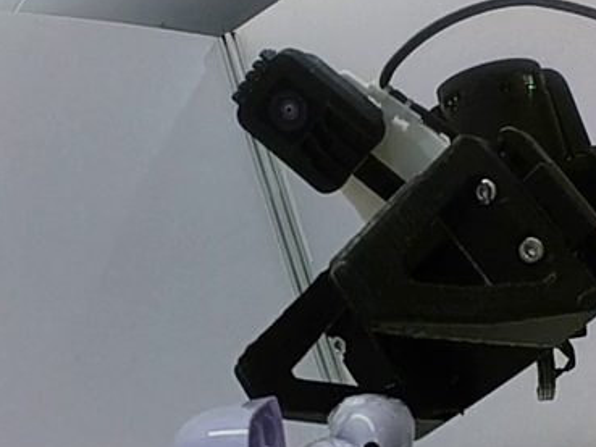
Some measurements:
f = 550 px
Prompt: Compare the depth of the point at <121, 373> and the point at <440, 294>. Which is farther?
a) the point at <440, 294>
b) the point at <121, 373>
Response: b

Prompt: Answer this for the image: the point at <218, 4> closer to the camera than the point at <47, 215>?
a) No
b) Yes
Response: a

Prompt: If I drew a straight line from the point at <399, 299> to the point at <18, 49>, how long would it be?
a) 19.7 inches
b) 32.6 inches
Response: b

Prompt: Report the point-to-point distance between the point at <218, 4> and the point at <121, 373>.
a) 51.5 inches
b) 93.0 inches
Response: b

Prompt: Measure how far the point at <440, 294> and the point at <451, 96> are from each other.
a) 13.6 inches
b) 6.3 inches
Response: b

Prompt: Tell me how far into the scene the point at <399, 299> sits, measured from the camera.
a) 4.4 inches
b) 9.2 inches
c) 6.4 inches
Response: a

